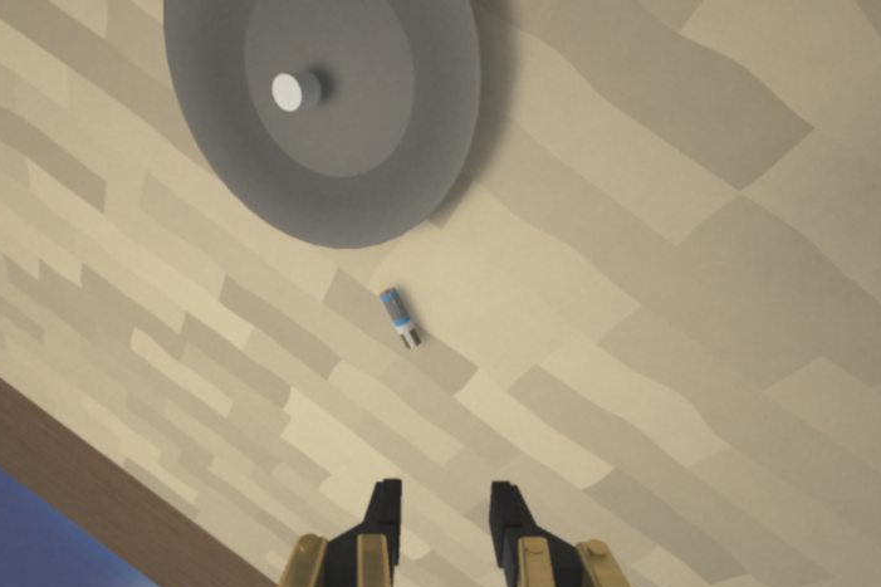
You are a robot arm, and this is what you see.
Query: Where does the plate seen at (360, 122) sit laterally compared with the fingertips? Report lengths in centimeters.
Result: 4.7 cm left.
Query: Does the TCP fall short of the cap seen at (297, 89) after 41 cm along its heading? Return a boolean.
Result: False
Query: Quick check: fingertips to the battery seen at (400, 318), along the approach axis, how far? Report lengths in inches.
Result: 9.0 in.
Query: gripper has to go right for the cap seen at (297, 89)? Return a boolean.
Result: False
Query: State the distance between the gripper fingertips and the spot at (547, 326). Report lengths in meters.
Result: 0.218 m.
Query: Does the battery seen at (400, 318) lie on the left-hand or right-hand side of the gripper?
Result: Left.
